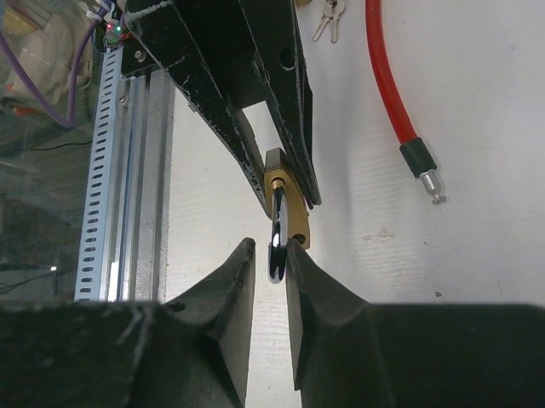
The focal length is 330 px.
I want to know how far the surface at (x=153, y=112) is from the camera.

about 37.5 centimeters

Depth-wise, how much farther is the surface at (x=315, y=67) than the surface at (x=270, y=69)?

about 14.9 centimeters

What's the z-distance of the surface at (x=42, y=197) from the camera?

about 42.9 centimeters

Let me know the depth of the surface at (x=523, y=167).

about 21.8 centimeters

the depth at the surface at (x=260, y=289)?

about 27.3 centimeters

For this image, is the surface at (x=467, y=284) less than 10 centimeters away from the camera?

no

